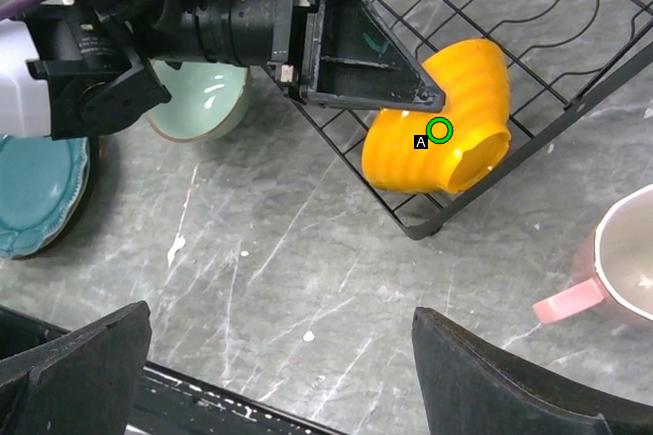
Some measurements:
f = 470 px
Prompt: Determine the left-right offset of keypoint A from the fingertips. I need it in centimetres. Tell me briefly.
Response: Just about 9.7 cm right.

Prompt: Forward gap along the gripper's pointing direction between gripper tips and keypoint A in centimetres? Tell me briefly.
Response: Around 17.2 cm to go.

